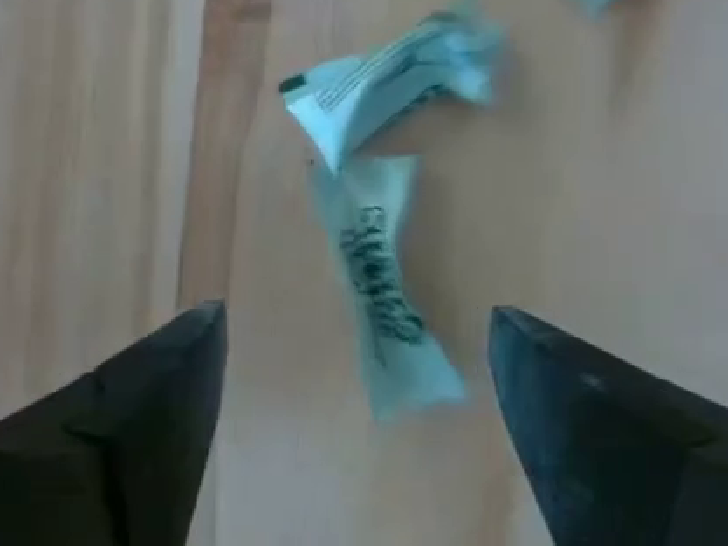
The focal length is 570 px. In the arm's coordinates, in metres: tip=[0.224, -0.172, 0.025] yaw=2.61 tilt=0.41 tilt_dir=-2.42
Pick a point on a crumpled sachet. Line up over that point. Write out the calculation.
Crumpled sachet: at (390, 75)
Going straight down, the gripper lands at: (341, 320)
Error right in the image ≈ 0.008 m
Error up in the image ≈ 0.054 m
Image right, in the arm's axes = (cos(yaw), sin(yaw)) = (cos(2.61), sin(2.61)) = (-0.862, 0.507)
Image up, in the arm's axes = (-sin(yaw), cos(yaw)) = (-0.507, -0.862)
Move = error right × image right + error up × image up = 0.008 × (-0.862, 0.507) + 0.054 × (-0.507, -0.862) = (-0.034, -0.042) m
Goal = tip + move = (0.224, -0.172) + (-0.034, -0.042) = (0.190, -0.214) m
Distance to move = √((-0.034)² + (-0.042)²) = 0.054 m
Lined up already (within 0.02 m)? 0.054 ≥ 0.02, so no
